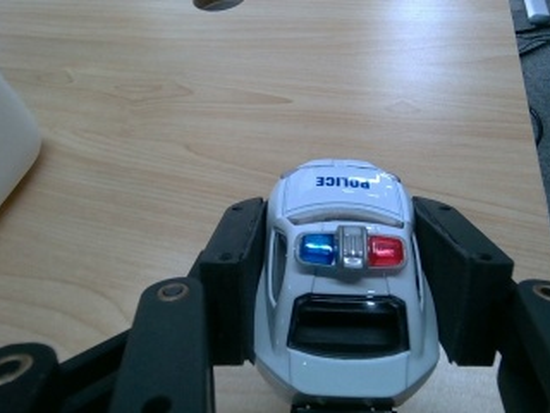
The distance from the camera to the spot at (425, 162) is 8.2 inches.
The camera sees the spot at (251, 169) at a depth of 8.7 inches.
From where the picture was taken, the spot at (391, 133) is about 8.9 inches away.
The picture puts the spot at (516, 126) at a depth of 8.5 inches.
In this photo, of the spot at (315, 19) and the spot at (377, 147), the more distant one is the spot at (315, 19).
